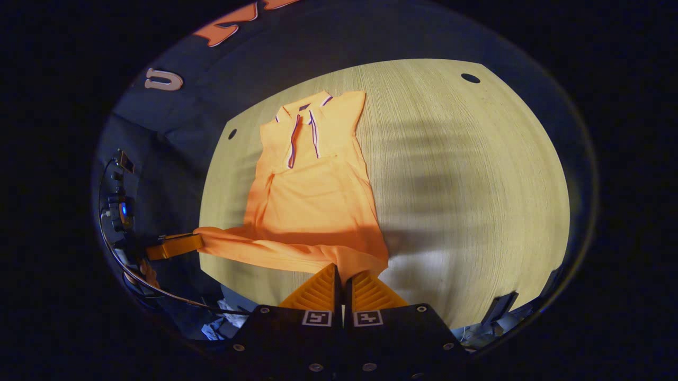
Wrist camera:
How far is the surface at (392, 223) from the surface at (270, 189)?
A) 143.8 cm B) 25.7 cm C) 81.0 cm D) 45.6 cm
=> B
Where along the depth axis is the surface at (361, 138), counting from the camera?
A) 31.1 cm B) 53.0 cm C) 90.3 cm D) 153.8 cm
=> A
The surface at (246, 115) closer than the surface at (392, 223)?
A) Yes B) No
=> B
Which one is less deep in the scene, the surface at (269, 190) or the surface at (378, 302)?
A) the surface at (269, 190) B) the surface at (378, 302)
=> B
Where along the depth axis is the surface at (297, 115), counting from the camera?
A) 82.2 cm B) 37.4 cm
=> B
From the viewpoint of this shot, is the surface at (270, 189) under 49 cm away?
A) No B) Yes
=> B
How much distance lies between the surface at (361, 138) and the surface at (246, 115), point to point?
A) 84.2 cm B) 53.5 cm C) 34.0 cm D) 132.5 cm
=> B
